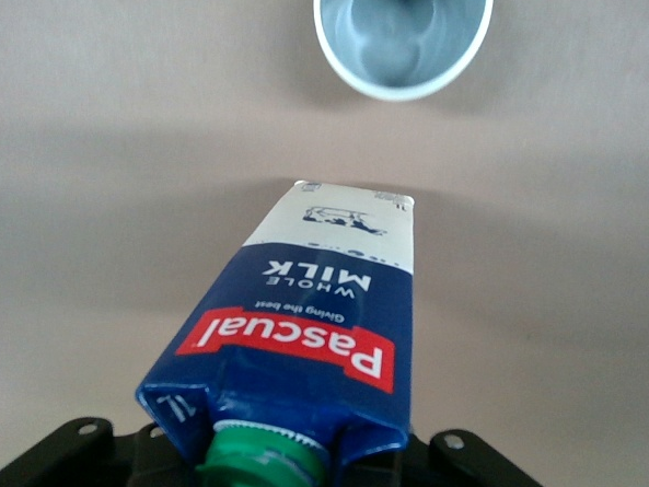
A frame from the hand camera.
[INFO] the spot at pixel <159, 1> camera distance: 29.0 centimetres
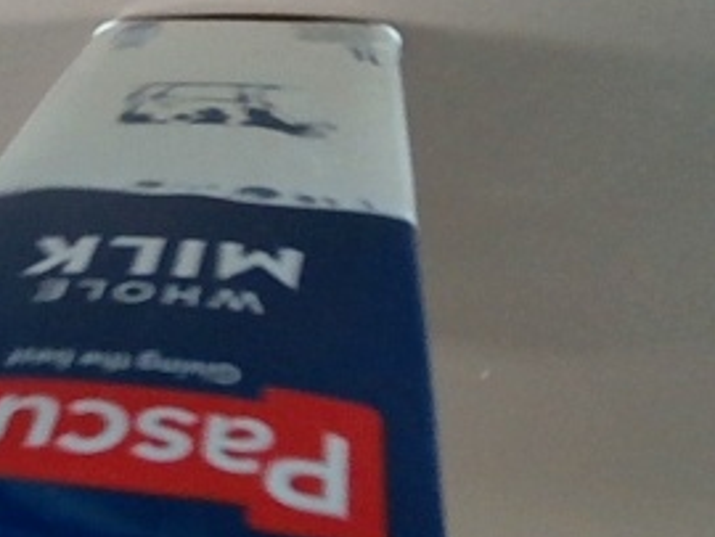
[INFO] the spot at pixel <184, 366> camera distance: 11.7 centimetres
